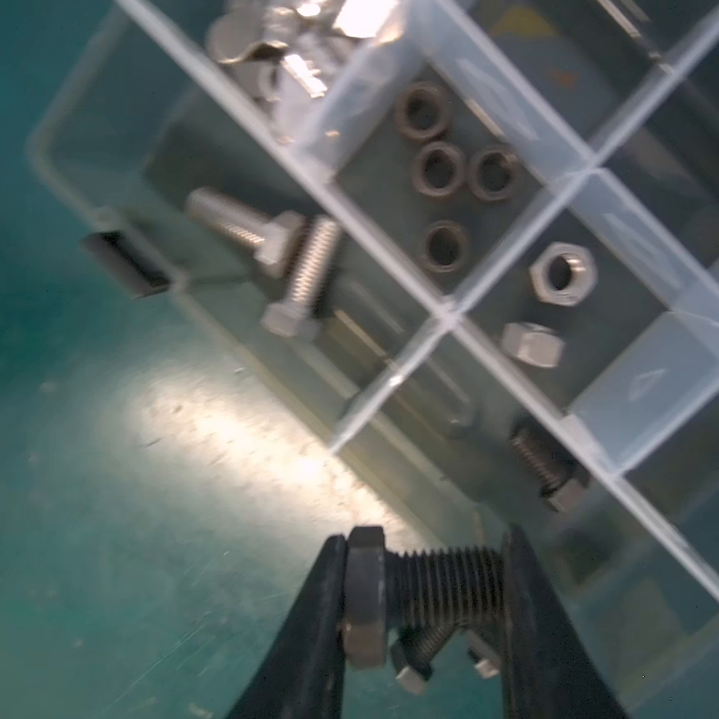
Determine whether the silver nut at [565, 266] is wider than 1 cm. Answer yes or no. yes
